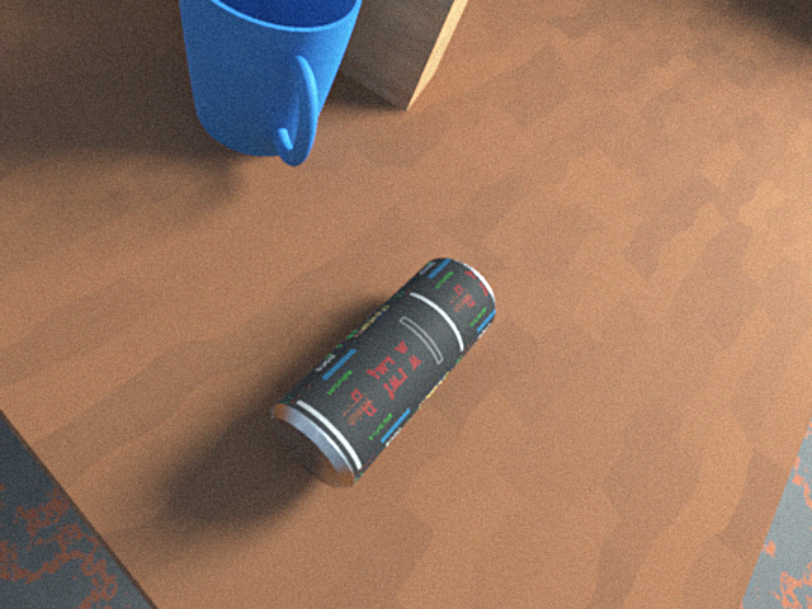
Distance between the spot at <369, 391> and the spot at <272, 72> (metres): 0.177 m
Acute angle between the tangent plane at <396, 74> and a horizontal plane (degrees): 90 deg
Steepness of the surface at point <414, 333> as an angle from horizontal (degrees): 4 deg
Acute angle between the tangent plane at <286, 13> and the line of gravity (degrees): 5 deg
